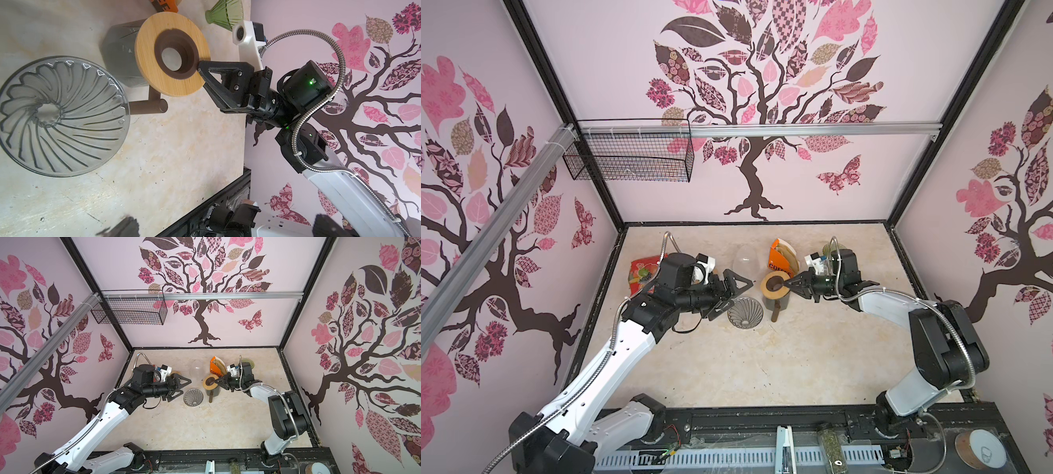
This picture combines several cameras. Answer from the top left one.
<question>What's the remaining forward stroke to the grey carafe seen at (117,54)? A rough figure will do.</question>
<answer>About 0.23 m.</answer>
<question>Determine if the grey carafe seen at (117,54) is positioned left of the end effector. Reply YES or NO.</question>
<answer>YES.</answer>
